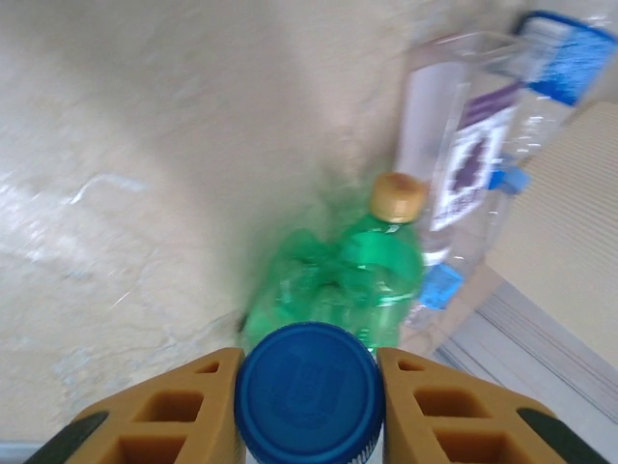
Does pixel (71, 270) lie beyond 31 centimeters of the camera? no
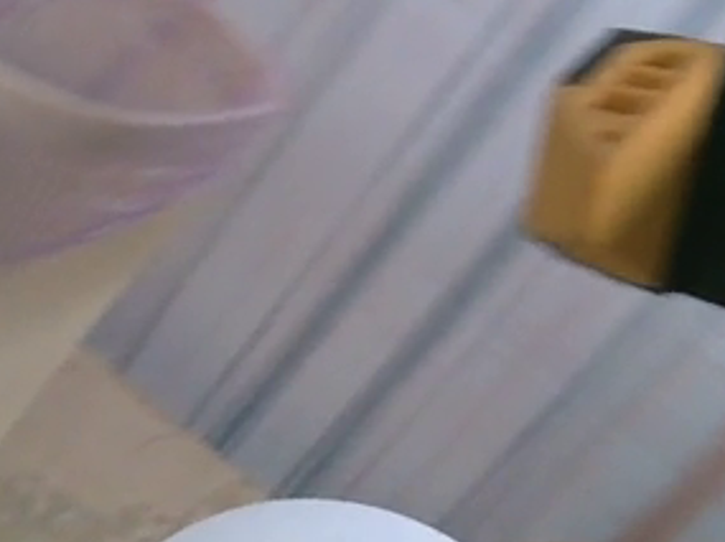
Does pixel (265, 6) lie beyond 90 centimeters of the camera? no
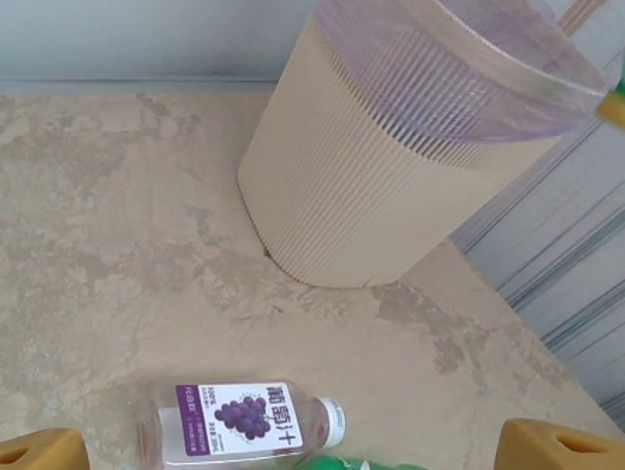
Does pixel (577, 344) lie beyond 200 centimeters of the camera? no
